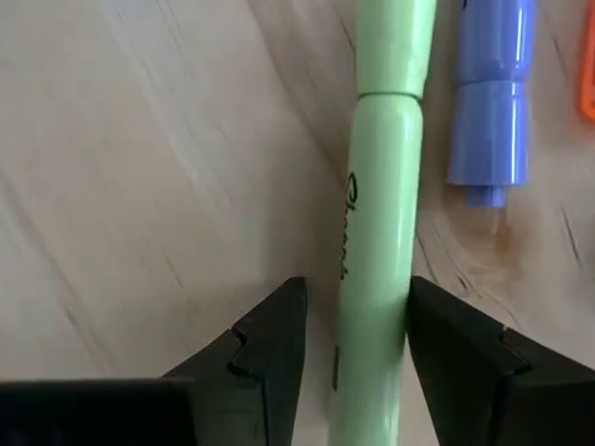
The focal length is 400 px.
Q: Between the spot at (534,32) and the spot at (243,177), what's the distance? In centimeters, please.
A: 7.5 centimeters.
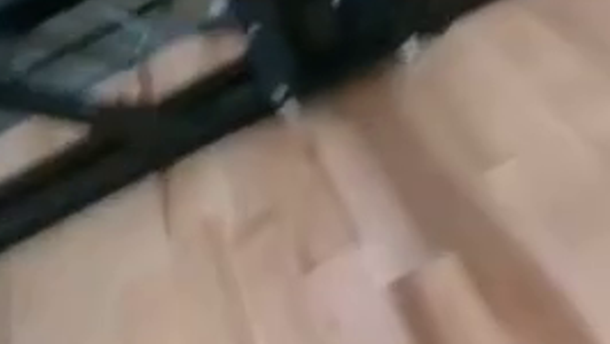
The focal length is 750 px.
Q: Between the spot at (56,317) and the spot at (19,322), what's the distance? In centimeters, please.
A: 3.4 centimeters.
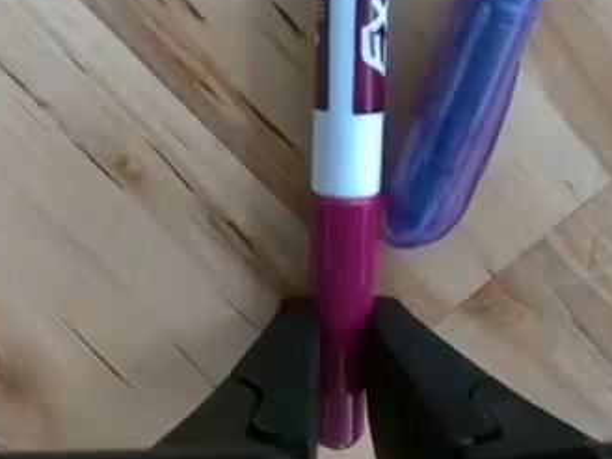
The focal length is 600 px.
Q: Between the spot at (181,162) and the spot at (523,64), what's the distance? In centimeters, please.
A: 4.7 centimeters.
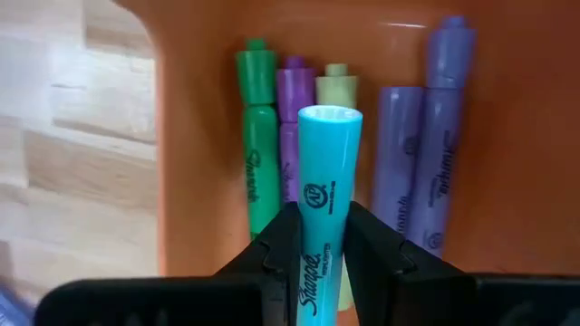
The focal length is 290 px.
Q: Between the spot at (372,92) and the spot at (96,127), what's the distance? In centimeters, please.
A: 15.5 centimeters.
